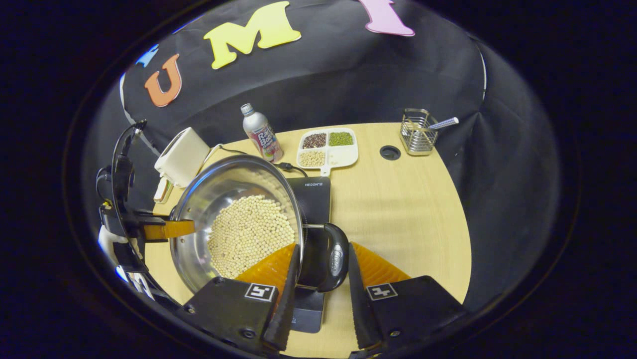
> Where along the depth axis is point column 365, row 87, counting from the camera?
44.3 cm.
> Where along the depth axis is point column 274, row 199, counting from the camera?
23.7 cm.
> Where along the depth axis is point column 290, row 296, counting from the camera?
6.9 cm.
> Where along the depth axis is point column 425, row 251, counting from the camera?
22.2 cm.
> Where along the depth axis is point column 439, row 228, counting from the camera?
24.1 cm.
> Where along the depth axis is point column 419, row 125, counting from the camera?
32.6 cm.
